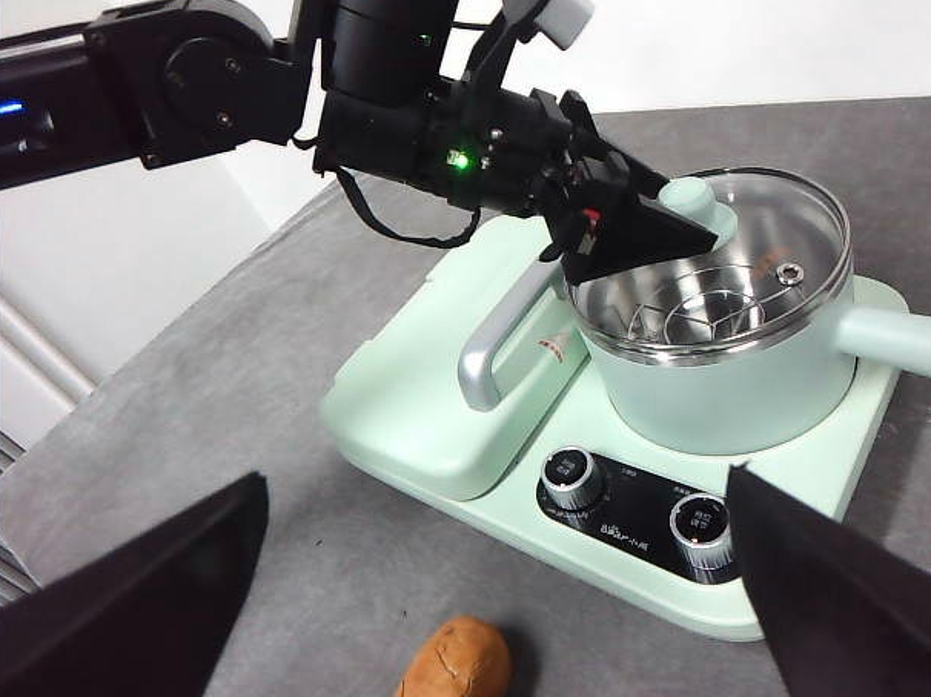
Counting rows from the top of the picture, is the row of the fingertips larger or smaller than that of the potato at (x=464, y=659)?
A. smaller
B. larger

A

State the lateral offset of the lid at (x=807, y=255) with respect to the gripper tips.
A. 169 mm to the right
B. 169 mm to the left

A

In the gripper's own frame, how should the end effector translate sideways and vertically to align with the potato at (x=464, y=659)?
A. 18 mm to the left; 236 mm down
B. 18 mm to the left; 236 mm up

A

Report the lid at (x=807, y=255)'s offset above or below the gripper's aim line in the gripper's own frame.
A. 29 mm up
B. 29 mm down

B

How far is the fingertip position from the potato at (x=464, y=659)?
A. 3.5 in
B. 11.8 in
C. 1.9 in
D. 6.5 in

B

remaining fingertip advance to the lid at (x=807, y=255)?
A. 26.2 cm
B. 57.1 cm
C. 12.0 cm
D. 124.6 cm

A

